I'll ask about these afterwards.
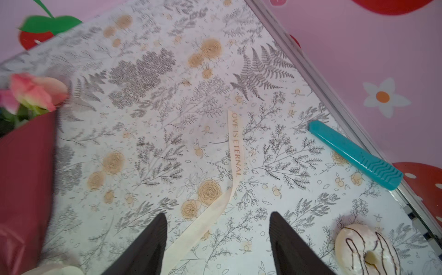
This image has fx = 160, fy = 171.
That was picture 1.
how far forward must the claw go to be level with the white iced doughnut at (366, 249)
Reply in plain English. The white iced doughnut at (366, 249): 4.8 centimetres.
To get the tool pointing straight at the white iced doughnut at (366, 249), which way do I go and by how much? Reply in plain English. Move the gripper 18.8 centimetres right and 12.3 centimetres down.
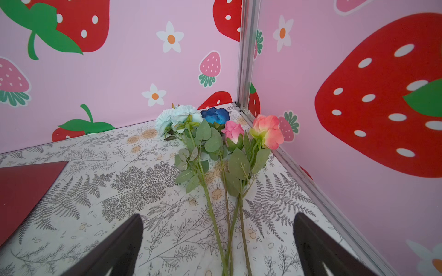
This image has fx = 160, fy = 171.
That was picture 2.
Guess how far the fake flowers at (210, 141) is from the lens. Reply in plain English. 33.2 centimetres, roughly.
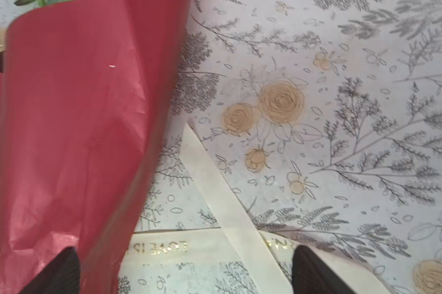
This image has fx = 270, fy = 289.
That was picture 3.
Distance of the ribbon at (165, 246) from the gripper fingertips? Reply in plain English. Roughly 15.2 centimetres.
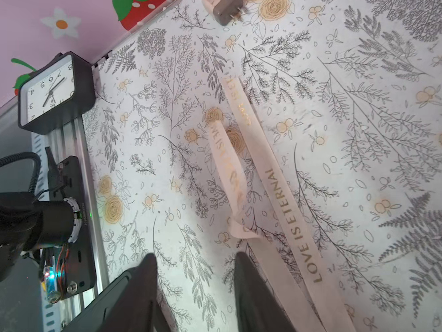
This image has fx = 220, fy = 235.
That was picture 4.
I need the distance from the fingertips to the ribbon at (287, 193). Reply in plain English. Close to 18.6 centimetres.
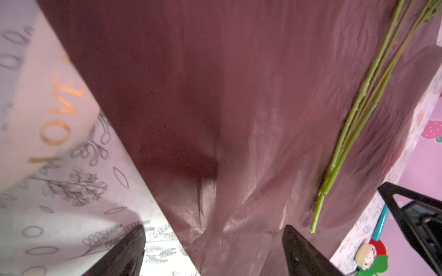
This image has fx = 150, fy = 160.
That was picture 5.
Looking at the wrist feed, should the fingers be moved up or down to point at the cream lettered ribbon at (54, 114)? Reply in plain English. Shift up, then it points at the cream lettered ribbon at (54, 114).
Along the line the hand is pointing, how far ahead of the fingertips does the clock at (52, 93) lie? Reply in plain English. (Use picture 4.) Around 33.9 centimetres to go.
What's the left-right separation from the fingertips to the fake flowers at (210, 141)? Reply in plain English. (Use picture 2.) I'd say 1.4 centimetres left.
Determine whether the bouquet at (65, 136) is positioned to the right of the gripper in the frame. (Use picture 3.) Nope
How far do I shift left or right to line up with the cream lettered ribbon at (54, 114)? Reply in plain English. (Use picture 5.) That's 6.6 centimetres left.
